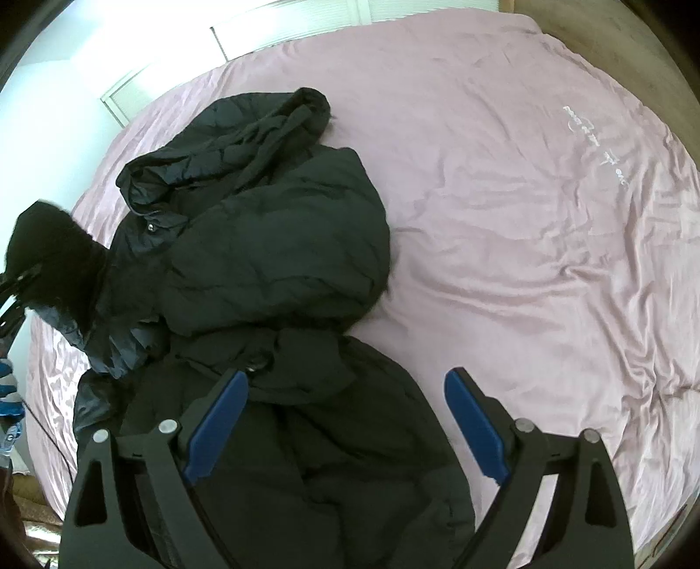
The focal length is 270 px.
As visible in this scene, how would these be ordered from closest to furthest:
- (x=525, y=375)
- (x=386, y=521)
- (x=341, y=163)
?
(x=386, y=521)
(x=525, y=375)
(x=341, y=163)

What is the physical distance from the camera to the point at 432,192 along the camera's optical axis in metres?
0.324

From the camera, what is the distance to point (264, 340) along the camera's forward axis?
245 mm

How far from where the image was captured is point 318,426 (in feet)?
0.698

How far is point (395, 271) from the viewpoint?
0.959 ft

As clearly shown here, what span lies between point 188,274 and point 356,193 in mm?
218

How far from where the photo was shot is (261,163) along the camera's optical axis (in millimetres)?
331

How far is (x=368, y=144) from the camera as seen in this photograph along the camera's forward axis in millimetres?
378

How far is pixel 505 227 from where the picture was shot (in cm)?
28.5

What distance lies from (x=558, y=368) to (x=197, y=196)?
538mm

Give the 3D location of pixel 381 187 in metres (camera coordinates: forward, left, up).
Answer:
(0.341, -0.045, 0.142)

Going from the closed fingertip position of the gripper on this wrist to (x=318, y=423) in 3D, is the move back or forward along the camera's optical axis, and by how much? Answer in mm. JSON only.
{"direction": "forward", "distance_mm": 83}

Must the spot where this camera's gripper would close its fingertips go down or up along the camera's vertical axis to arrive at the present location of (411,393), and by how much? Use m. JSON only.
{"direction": "down", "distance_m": 0.049}

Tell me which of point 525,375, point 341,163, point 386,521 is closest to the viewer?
point 386,521

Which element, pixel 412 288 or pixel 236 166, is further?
pixel 236 166

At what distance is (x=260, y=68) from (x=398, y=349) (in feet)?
2.911

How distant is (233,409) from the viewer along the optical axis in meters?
0.093

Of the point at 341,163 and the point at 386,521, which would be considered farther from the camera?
the point at 341,163

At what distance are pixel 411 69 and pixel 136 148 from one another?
85.7 cm

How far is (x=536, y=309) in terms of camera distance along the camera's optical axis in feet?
0.761

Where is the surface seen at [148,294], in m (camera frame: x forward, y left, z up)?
(0.306, 0.279, -0.001)

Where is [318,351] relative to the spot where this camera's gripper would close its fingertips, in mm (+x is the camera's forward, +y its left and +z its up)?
(95, 25, -12)

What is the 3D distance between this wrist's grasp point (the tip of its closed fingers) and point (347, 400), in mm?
100

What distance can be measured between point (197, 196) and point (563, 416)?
0.573 metres

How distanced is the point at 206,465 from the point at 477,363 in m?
0.238

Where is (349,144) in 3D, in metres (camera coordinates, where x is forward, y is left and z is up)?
(0.386, -0.003, 0.238)
